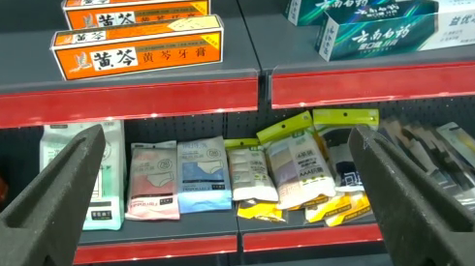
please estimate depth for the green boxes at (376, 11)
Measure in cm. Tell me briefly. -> 36.3 cm, roughly.
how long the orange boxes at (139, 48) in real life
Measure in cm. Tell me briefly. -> I'd put the orange boxes at (139, 48) at 18.1 cm.
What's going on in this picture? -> Two dark gripper fingers are in front of a dark shelving unit with red edges, with orange and green boxes on the upper shelf and various bagged products below.
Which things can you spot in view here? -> Orange boxes, green boxes, white, pink, blue, green and yellow packets, dark shelves with red strips, and two gripper fingers.
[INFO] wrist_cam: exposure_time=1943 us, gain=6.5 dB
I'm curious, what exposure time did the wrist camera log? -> 1943 us
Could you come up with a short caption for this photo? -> A gripper reaches toward store shelves stocked with boxes and packets.
